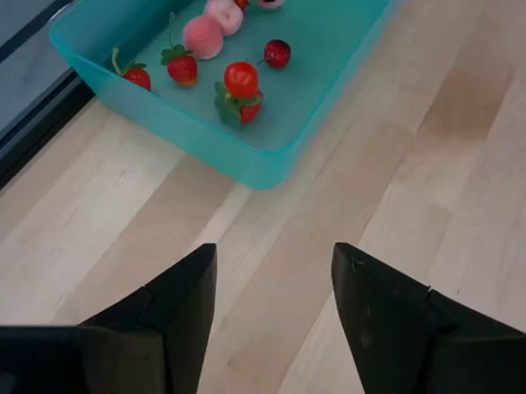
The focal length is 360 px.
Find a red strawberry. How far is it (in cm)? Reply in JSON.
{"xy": [176, 59], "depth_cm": 28.4}
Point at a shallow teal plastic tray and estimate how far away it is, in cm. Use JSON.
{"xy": [330, 29], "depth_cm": 32.0}
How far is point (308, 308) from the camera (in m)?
0.22
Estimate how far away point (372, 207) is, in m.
0.25
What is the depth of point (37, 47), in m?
1.52
